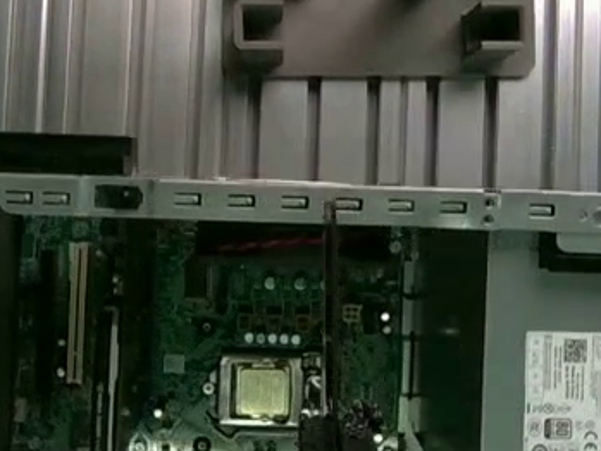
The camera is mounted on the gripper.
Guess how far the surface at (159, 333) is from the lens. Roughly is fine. I'd say 44 cm.
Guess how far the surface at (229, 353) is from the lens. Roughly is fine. I'd say 43 cm.
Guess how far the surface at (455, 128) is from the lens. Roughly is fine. I'd say 46 cm.
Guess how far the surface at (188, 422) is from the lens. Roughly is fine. I'd say 44 cm.
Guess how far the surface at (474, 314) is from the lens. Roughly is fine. I'd say 32 cm.
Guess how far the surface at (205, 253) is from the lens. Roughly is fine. I'd say 43 cm.
